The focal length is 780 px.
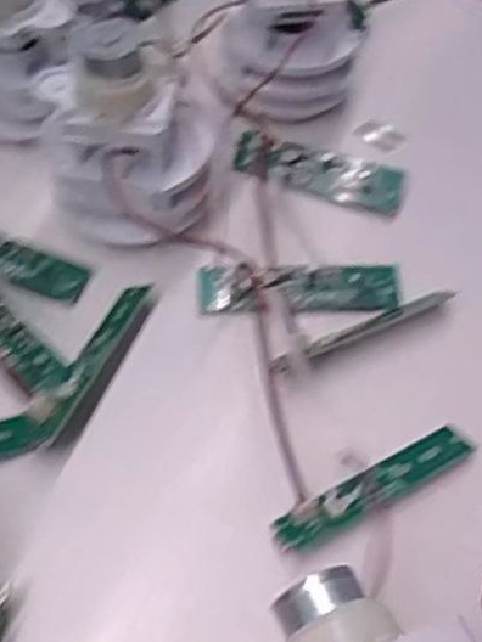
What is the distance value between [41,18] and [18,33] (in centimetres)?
1.2

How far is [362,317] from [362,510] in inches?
3.54

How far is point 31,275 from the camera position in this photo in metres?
0.340

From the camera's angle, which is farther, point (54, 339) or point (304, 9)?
point (304, 9)

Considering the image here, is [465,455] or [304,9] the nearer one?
[465,455]

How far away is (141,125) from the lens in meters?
0.313

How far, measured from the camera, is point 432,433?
304mm

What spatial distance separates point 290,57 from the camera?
373 millimetres

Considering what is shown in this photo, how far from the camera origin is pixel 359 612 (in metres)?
0.185

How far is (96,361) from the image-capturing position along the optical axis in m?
0.311

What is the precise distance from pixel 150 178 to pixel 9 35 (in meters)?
0.088

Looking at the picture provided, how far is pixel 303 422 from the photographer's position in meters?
0.295

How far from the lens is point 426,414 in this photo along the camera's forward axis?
30.8 cm

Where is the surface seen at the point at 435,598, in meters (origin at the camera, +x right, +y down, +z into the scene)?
(0.067, 0.096, 0.264)

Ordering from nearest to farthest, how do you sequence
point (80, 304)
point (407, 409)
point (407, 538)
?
point (407, 538), point (407, 409), point (80, 304)

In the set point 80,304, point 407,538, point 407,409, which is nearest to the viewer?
point 407,538

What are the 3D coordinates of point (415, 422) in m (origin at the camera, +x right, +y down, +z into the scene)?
(0.069, 0.041, 0.306)

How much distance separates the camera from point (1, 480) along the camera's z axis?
290 mm

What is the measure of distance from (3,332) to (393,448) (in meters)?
0.163

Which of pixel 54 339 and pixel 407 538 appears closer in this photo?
pixel 407 538

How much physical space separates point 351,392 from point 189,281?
8.6cm

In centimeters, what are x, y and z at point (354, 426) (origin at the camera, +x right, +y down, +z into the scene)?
(4.4, 4.1, 30.0)

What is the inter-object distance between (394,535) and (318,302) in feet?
0.352
